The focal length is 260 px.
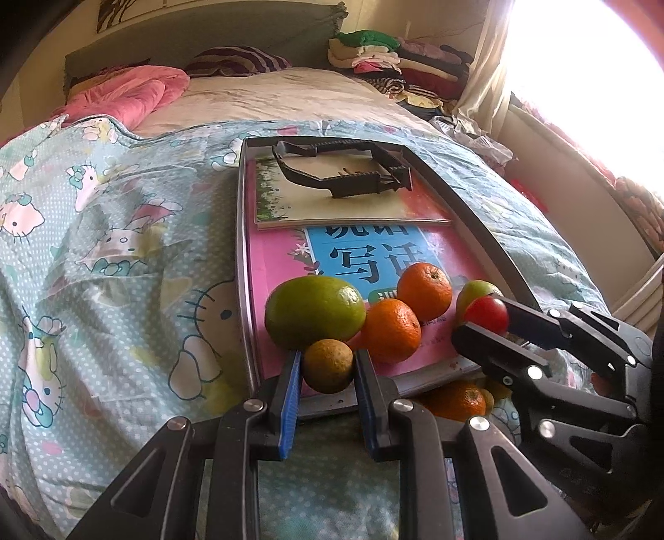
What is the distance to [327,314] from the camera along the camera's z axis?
4.98 inches

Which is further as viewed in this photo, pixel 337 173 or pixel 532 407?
pixel 337 173

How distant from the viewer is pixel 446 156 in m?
0.421

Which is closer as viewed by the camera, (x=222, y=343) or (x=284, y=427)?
(x=284, y=427)

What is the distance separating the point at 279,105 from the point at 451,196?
19.28 inches

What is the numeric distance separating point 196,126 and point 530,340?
0.537m

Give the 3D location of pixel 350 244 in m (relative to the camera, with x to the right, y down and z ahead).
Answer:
(0.017, -0.038, 0.212)

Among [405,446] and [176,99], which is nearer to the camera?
[405,446]

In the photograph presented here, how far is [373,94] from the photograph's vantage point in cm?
76.9

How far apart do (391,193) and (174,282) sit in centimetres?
22.7

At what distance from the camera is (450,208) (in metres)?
0.261

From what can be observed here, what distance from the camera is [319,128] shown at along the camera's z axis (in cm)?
36.6

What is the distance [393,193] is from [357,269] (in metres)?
0.119

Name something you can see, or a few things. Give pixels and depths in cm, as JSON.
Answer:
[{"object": "metal tray", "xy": [243, 258], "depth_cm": 15.6}, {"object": "Hello Kitty bedspread", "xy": [116, 249], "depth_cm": 16.7}, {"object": "small brownish-yellow fruit", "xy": [328, 366], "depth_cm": 10.8}, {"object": "large green fruit", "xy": [316, 312], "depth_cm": 12.5}]

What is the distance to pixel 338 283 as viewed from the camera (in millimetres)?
136

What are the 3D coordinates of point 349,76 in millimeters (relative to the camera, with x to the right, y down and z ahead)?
(125, -1351, 1181)

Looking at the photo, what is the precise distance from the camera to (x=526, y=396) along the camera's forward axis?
75mm

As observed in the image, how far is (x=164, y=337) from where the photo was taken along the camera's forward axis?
5.42 inches
